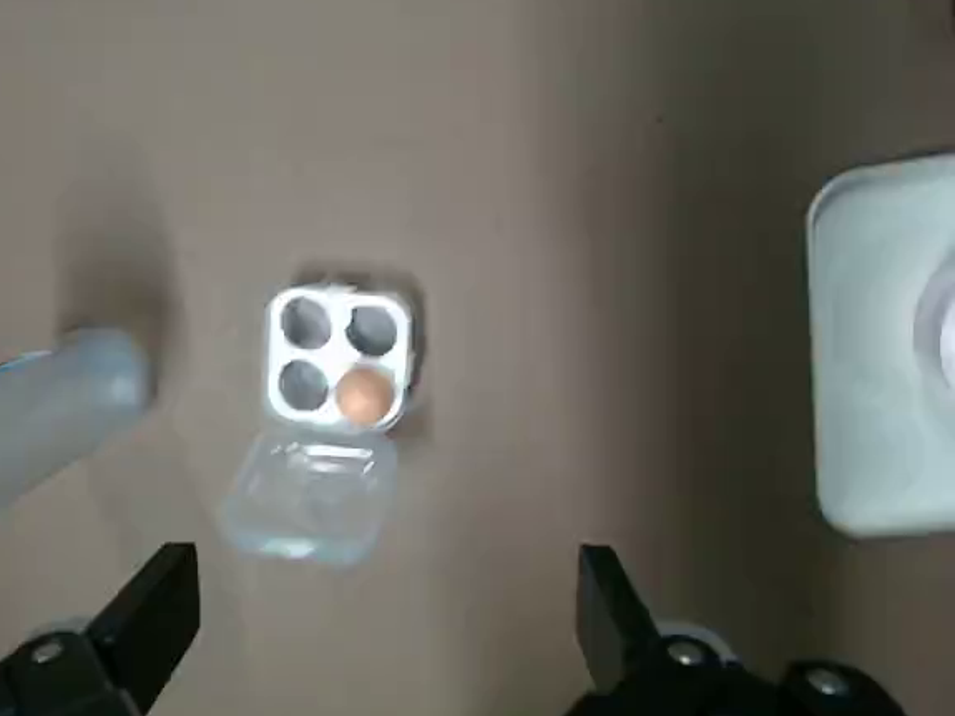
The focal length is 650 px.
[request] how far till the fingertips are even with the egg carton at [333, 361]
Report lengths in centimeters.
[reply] 31.7 cm
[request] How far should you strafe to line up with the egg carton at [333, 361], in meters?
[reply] left: 0.065 m
